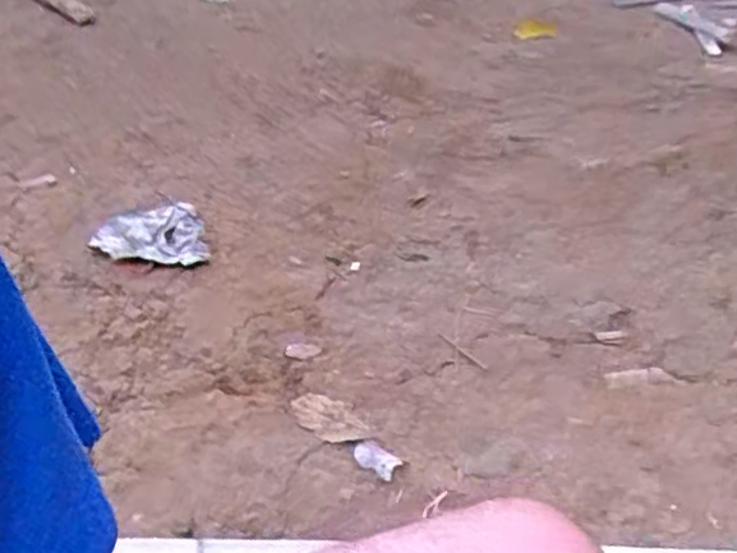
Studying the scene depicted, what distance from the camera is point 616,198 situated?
1.411 m

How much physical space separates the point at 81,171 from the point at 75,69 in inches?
21.00

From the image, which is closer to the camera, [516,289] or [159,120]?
[516,289]

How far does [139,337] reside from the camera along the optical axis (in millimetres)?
1251

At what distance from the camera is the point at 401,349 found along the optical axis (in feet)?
3.849

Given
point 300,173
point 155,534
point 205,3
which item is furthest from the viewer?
point 205,3

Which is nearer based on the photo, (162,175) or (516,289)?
(516,289)

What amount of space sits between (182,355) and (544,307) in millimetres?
551

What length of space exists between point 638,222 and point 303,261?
23.33 inches

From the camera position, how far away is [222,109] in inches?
74.65

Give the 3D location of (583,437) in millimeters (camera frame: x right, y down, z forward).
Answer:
(280, 210, 1025)

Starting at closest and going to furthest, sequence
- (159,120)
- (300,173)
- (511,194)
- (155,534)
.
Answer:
(155,534) < (511,194) < (300,173) < (159,120)

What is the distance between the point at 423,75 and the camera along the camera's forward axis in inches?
76.55

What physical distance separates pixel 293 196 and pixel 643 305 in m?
0.681

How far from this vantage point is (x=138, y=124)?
1874mm

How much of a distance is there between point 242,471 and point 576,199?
0.743m

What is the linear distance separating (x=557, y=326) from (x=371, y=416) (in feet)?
1.038

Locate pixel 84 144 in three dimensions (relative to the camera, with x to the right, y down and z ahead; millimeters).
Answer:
(-677, -314, 1874)

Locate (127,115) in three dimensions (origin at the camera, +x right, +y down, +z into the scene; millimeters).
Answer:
(-593, -395, 1930)

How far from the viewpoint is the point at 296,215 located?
1.468 m

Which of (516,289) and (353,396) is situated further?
(516,289)

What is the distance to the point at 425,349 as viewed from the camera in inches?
46.14

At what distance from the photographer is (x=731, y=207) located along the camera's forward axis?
1.345 metres
